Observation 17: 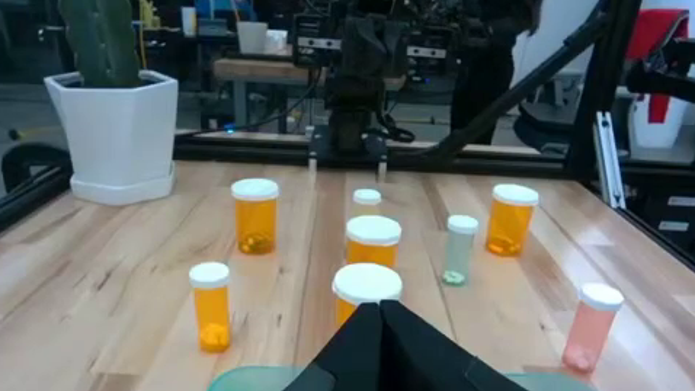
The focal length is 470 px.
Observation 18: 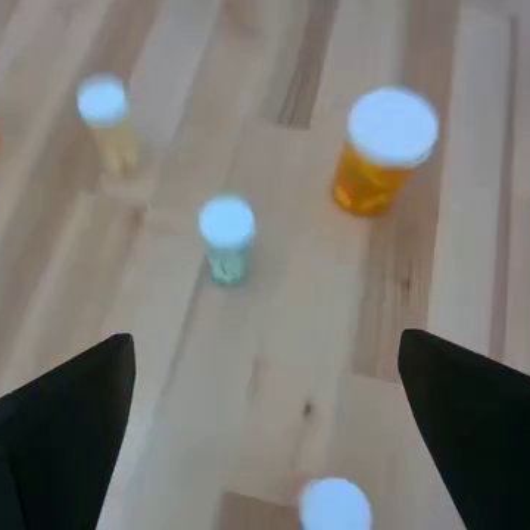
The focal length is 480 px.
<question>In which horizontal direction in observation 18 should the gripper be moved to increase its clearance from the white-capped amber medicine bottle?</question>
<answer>left</answer>
